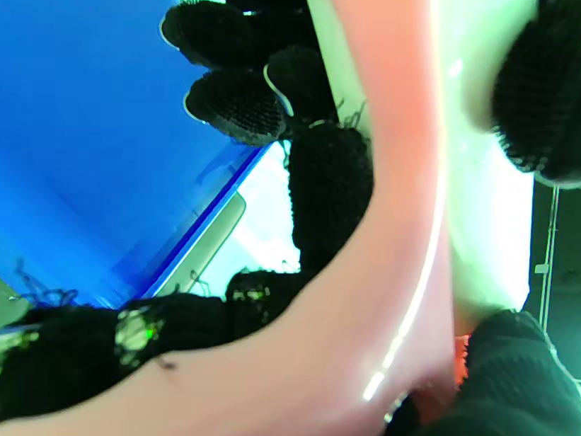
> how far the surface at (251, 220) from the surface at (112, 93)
37.5 cm
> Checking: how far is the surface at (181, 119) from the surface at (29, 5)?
9.8 cm
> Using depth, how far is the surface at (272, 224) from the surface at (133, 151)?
39.0 cm
